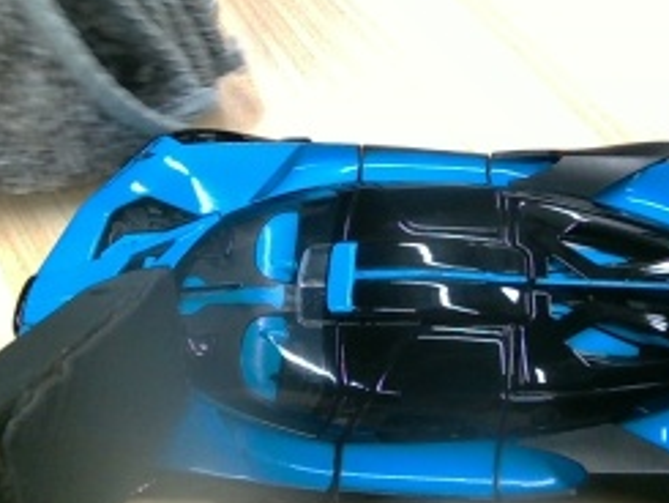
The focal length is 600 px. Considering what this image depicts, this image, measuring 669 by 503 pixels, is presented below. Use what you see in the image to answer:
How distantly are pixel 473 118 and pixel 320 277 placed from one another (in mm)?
74

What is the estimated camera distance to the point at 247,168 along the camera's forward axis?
111 mm

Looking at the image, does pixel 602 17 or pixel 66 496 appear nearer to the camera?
pixel 66 496

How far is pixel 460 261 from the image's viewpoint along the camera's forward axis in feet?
0.286

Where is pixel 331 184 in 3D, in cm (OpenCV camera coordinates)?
(0.0, -1.2, 10.4)

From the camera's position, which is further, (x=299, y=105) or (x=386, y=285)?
(x=299, y=105)

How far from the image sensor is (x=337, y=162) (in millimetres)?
112

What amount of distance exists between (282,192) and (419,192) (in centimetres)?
2.3

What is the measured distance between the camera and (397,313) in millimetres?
89

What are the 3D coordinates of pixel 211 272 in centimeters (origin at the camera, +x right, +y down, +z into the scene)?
(-1.9, 0.3, 9.6)

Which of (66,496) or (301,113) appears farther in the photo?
(301,113)

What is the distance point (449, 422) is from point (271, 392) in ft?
0.092

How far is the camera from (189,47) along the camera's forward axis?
5.14 inches

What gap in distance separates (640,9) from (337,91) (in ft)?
0.287

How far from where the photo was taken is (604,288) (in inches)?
3.48

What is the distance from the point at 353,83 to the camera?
0.153 meters

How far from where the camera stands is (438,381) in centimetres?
8.7
